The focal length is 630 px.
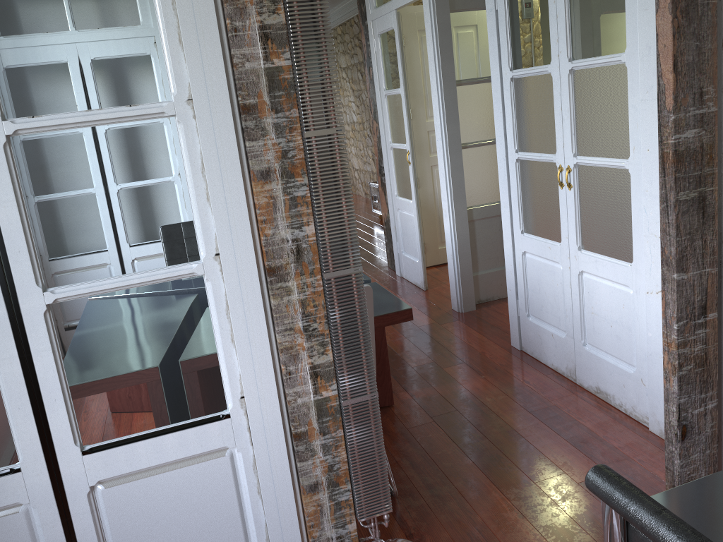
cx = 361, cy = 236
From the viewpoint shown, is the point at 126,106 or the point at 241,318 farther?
the point at 241,318

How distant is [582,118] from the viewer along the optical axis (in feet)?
9.29

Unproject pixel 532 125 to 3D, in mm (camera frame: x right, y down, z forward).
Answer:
(881, -571, 3218)

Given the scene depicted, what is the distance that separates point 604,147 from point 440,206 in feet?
9.68

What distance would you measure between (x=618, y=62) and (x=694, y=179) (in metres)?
0.74

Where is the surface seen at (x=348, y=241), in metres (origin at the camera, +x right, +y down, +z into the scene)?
(-0.04, 0.02, 1.77)

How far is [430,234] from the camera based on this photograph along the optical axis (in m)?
5.67

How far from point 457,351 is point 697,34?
2.34 meters

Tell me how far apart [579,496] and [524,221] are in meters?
1.53

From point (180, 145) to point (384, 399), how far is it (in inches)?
79.0

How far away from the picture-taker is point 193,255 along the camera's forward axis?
67.2 inches

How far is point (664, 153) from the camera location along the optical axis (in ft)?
6.65

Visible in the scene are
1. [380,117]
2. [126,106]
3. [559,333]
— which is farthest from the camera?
[380,117]

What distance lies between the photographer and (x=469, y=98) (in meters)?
4.33

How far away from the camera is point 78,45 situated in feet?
5.04

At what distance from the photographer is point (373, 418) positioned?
6.22 ft

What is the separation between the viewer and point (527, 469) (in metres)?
2.57

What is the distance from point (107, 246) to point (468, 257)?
3.12 m

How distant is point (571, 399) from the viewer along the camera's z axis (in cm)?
309

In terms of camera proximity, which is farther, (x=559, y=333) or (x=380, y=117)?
(x=380, y=117)

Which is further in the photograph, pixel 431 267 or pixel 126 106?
pixel 431 267

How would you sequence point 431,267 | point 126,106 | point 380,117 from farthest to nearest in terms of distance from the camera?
point 431,267
point 380,117
point 126,106

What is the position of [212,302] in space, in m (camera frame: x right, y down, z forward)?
(-0.41, 0.18, 1.73)
